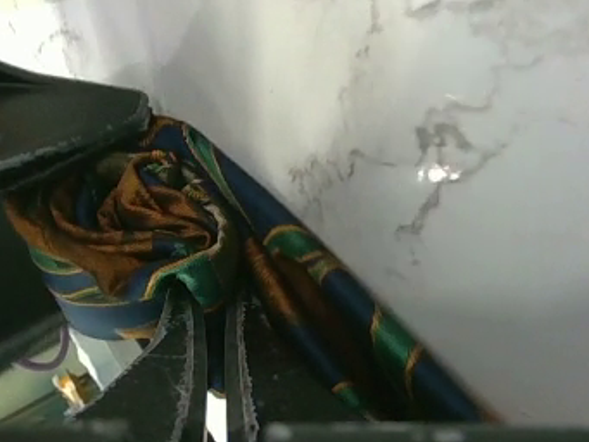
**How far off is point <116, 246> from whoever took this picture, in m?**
0.137 meters

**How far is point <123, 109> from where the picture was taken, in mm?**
151 millimeters

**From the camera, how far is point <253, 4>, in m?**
0.101 meters

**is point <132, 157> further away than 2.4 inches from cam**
Yes

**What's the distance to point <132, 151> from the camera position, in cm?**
15.5 centimeters

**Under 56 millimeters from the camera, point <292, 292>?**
No

